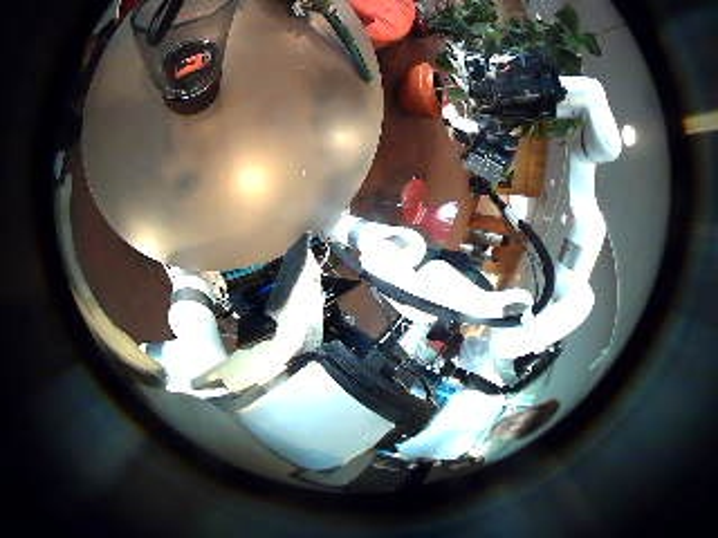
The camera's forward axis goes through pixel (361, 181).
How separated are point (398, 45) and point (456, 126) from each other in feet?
8.314

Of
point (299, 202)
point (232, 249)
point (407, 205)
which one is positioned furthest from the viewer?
point (407, 205)

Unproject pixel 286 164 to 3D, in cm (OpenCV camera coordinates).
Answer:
(-17.4, -3.9, 37.1)

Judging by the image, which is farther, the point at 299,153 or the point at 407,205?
the point at 407,205

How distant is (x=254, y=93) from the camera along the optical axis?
299 millimetres

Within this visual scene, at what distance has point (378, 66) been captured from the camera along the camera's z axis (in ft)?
1.856

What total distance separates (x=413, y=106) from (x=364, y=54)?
146.1 centimetres

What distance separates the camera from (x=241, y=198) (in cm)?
30.4

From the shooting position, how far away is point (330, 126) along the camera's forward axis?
449mm

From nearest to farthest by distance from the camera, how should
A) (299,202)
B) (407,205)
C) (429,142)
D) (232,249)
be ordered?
(232,249), (299,202), (407,205), (429,142)

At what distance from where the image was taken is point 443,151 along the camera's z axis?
3258mm

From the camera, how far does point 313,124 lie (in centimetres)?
41.1

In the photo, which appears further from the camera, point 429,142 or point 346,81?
point 429,142

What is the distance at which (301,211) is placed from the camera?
40.8 cm

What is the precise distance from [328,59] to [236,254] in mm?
554

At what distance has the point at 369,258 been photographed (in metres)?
0.333

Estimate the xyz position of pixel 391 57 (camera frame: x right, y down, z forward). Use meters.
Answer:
(0.380, -1.595, 1.845)

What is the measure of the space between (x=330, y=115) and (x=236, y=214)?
339mm

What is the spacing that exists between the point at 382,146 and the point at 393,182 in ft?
1.568

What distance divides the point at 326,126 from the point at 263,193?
23.5 cm

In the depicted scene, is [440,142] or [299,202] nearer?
[299,202]

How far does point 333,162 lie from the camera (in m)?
0.466

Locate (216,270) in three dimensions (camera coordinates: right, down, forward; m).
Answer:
(-0.310, 0.189, 0.261)
